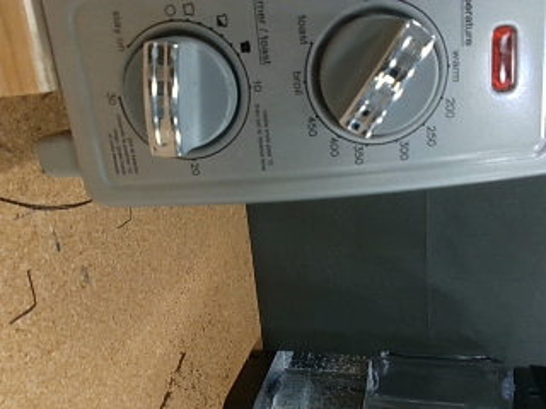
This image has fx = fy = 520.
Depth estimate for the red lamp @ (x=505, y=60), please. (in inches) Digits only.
6.2
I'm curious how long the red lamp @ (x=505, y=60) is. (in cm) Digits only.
1.9
